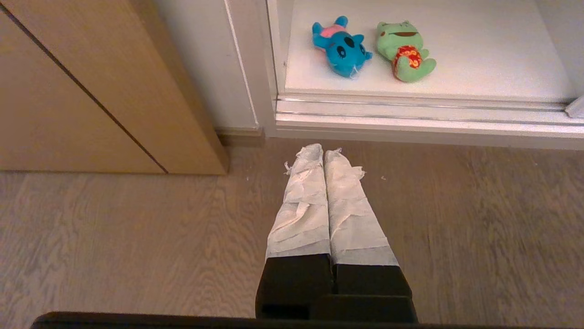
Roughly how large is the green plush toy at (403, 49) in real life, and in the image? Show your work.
True span: about 17.7 cm
Edge pixels: (387, 23), (420, 78)
Span in the image = sqrt((420 - 387)^2 + (78 - 23)^2) = 64 px
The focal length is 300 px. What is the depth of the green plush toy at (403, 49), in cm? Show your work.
Distance from the camera = focal length * true span / span in the image = 300 * 17.7 / 64 = 83.0 cm
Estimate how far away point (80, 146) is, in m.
0.66
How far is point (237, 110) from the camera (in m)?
0.73
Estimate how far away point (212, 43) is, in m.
0.54
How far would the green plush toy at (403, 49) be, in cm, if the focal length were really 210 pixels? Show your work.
Distance from the camera = focal length * true span / span in the image = 210 * 17.7 / 64 = 58.1 cm
